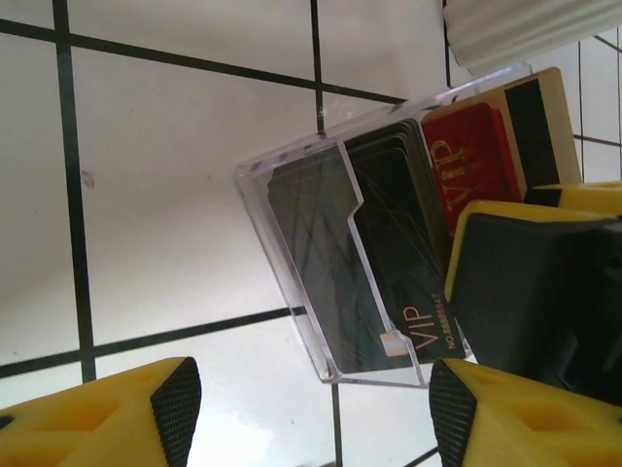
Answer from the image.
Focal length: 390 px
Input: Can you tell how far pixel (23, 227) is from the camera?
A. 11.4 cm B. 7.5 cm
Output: A
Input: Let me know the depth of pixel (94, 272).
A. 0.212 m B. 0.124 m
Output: B
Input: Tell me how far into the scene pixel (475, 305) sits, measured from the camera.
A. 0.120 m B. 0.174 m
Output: A
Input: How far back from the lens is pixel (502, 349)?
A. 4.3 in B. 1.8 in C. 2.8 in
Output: A
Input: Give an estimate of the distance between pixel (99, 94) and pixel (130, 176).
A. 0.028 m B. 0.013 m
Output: A
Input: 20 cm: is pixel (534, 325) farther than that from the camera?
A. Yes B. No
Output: B
